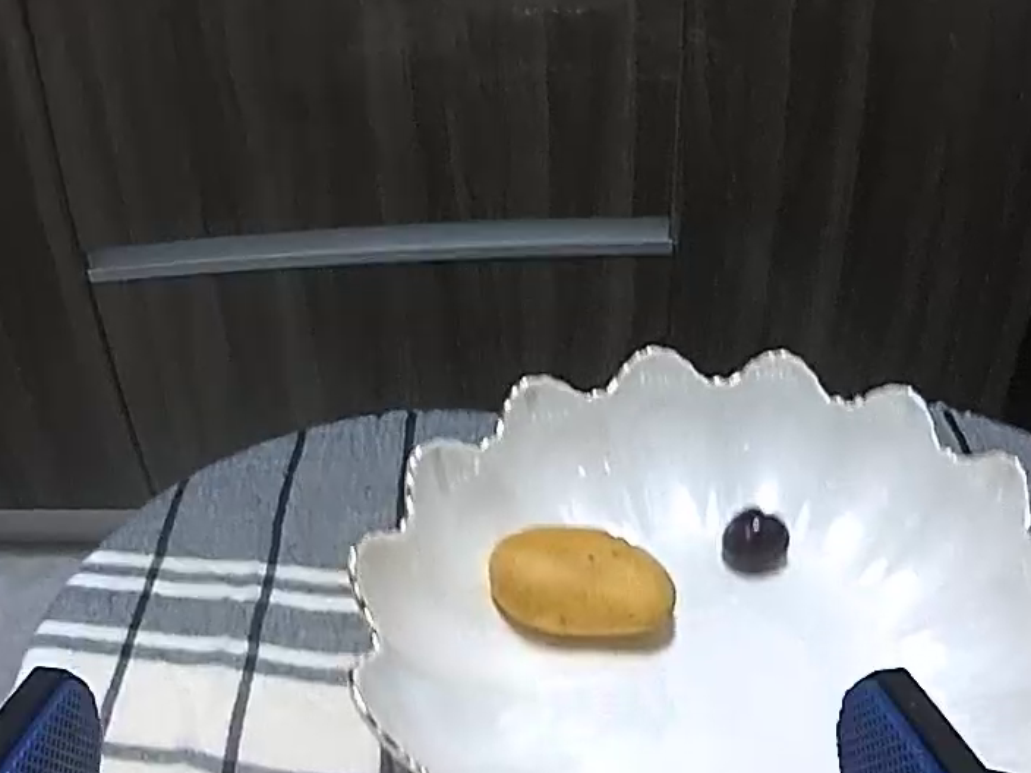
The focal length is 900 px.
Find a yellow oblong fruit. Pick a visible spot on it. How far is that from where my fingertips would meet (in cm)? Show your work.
Where the fingertips would meet: pixel (466, 654), depth ≈ 13.1 cm
Yellow oblong fruit: pixel (583, 586), depth ≈ 34.9 cm
Forward = object depth − fingertip depth = 34.9 − 13.1 = 21.8 cm
Right of the fingertips ≈ 4.6 cm
Down from the fingertips ≈ 3.1 cm
Straight-line distance = √(forward² + right² + down²) = √(21.8² + 4.6² + 3.1²) = 22.5 cm
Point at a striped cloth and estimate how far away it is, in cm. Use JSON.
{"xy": [217, 744], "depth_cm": 33.7}
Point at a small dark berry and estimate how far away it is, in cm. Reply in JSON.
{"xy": [754, 542], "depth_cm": 38.0}
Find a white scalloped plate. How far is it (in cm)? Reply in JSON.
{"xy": [773, 744], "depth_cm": 31.6}
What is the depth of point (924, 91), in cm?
72.7
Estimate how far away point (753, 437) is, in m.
0.41
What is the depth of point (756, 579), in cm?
38.5
